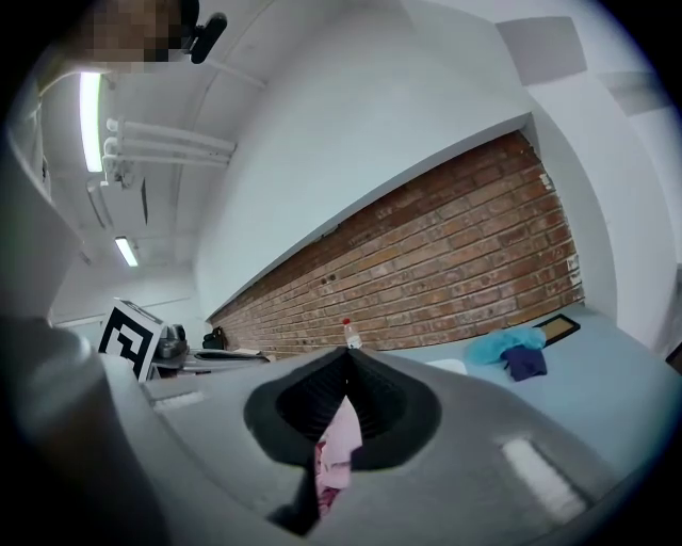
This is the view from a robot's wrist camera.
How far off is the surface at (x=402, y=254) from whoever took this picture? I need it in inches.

25.9 inches

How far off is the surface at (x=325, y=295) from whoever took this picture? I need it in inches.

36.5 inches

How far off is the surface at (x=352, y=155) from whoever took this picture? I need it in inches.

22.9 inches

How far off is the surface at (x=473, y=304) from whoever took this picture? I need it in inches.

20.2 inches

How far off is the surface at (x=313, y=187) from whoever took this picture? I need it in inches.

28.1 inches

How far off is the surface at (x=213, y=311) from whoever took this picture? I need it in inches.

88.7 inches

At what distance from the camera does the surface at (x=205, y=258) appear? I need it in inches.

89.1 inches

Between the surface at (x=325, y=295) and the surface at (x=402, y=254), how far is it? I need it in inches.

19.6 inches

